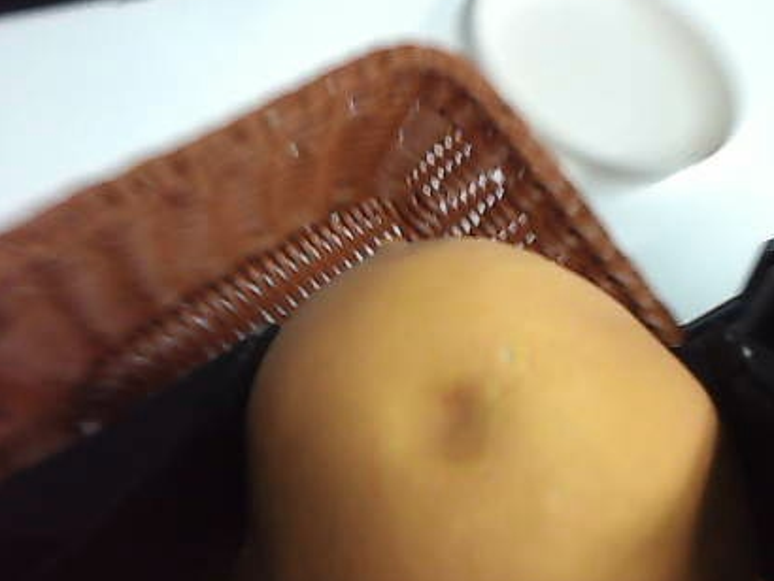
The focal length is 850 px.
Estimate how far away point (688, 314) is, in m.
0.525
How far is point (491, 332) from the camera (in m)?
0.097
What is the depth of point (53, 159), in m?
0.436
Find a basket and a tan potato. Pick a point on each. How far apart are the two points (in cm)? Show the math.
Basket: pixel (121, 278), depth ~ 31.7 cm
Tan potato: pixel (480, 434), depth ~ 8.9 cm
Difference in the image plane ~ 13.6 cm
Depth difference = 31.7 - 8.9 = 22.8 cm
Straight-line distance = sqrt(difference in the image plane**2 + depth difference**2) = sqrt(13.6**2 + 22.8**2) = 26.5 cm
